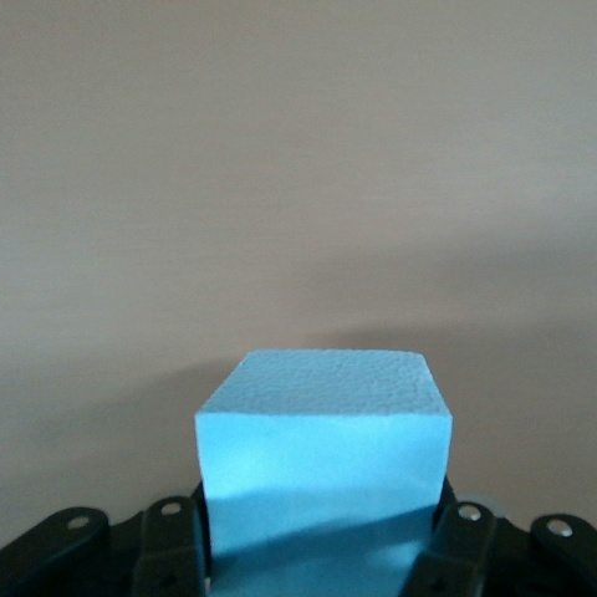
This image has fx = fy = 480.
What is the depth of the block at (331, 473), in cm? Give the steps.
Real span ≈ 5.5 cm
Edge pixels: (202, 473), (444, 473)
Apparent span = 444 - 202 = 242 px
Distance = focal length × real span / apparent span = 480 × 5.5 / 242 = 10.9 cm
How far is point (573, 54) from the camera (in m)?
0.240
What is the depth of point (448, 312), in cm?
23.5
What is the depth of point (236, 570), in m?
0.114
